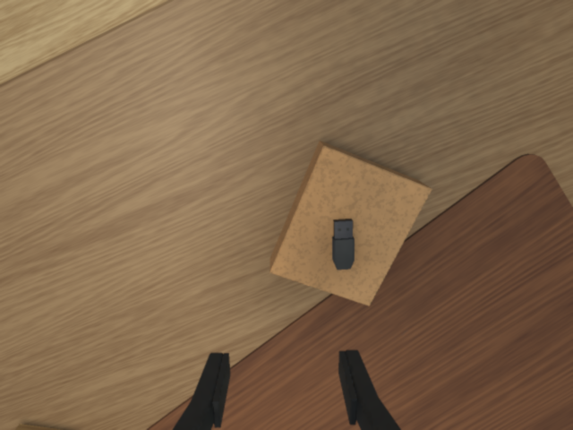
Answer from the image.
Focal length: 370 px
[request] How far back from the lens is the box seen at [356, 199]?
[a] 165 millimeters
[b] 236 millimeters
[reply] b
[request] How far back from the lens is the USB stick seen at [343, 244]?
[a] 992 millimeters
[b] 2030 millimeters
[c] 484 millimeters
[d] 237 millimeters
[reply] d
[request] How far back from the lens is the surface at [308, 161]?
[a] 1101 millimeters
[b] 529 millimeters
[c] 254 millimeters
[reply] c
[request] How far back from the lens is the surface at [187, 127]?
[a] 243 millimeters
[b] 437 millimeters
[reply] a
